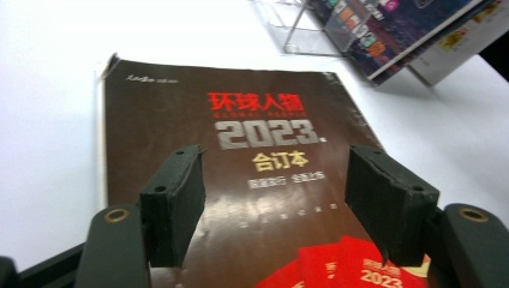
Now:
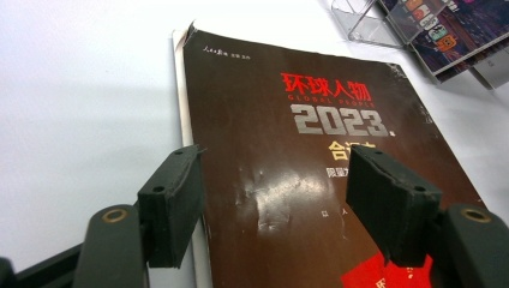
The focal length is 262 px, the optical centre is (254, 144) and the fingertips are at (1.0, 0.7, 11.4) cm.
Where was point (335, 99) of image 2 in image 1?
[264, 112]
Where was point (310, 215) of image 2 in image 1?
[228, 227]
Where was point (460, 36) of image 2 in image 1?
[387, 42]
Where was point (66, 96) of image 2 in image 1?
out of view
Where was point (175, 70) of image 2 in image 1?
[96, 101]
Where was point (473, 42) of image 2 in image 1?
[398, 47]
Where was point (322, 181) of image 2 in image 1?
[243, 193]
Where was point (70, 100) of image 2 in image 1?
out of view
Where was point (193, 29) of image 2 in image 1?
[117, 60]
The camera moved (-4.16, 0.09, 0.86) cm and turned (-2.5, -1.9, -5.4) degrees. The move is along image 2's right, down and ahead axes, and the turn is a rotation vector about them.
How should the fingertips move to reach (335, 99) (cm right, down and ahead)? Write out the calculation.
Match in image 1: (264, 112)
Lens distortion: small
With the camera's turn undone = (264, 112) rotated by (2.5, 1.9, 5.4) degrees = (276, 102)
Disparity in x = 276 - 335 = -59 px
Pixels from centre = 276 - 254 = 22 px
Depth = (focal length * move right - pixels from centre * move ahead) / disparity = (262 * (-4.16) - 22 * 0.86) / (-59) = (-1089.92 - 18.92) / (-59) = -1108.84 / (-59) = 18.8 cm
Right of the camera = (x - centre x) * depth / focal length = (335 - 254) * 18.8 / 262 = 5.8 cm
Down from the camera = (y - centre y) * depth / focal length = (99 - 144) * 18.8 / 262 = -3.2 cm
From the fingertips = (right, down, depth) - fingertips = (5.8, -3.2, 18.8) - (1.0, 0.7, 11.4) = (4.8, -3.9, 7.4) cm
Between the fingers? no
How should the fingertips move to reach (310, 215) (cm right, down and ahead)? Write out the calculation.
Match in image 1: (228, 227)
Lens distortion: small
With the camera's turn undone = (228, 227) rotated by (2.5, 1.9, 5.4) degrees = (230, 212)
Disparity in x = 230 - 310 = -80 px
Pixels from centre = 230 - 254 = -24 px
Depth = (focal length * move right - pixels from centre * move ahead) / disparity = (262 * (-4.16) - (-24) * 0.86) / (-80) = (-1089.92 - (-20.64)) / (-80) = -1069.28 / (-80) = 13.4 cm
Right of the camera = (x - centre x) * depth / focal length = (310 - 254) * 13.4 / 262 = 2.9 cm
Down from the camera = (y - centre y) * depth / focal length = (215 - 144) * 13.4 / 262 = 3.6 cm
From the fingertips = (right, down, depth) - fingertips = (2.9, 3.6, 13.4) - (1.0, 0.7, 11.4) = (1.9, 2.9, 2.0) cm
Between the fingers? no
